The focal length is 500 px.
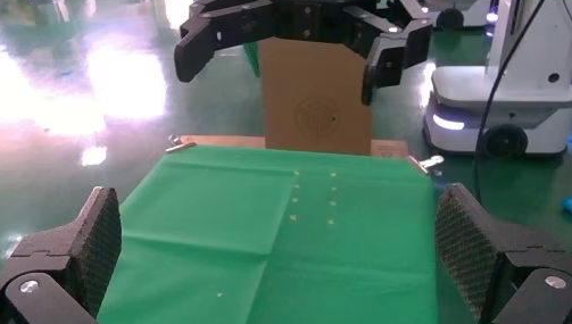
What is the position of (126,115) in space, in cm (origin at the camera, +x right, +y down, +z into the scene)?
(-100.5, -29.3, 305.1)

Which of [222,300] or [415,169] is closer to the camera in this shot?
[222,300]

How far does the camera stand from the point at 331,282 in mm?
787

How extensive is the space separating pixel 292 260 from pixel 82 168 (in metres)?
2.023

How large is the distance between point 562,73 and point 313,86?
1.134 meters

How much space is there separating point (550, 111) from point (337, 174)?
1.543m

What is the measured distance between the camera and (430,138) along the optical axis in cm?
248.8

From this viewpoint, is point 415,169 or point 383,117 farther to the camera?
point 383,117

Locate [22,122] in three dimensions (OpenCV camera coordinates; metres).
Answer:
(-1.638, -0.248, 2.944)

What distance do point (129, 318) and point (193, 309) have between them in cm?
9.4

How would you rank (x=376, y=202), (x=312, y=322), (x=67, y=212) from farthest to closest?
1. (x=67, y=212)
2. (x=376, y=202)
3. (x=312, y=322)

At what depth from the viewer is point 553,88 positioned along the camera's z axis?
2192 mm

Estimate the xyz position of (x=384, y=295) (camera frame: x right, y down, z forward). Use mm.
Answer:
(150, 205, 770)

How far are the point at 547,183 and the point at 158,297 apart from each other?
76.92 inches

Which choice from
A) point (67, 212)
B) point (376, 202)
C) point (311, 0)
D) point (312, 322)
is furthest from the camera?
point (67, 212)

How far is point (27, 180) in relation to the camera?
243.3 centimetres

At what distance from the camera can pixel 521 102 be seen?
217.8 cm

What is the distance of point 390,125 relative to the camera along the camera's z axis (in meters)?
2.784

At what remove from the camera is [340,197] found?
99.3 cm

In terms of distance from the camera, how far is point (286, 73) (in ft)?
5.659

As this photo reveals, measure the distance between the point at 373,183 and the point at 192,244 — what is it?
406 mm

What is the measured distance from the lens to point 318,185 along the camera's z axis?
102.8 centimetres

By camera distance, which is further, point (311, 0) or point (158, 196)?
point (158, 196)
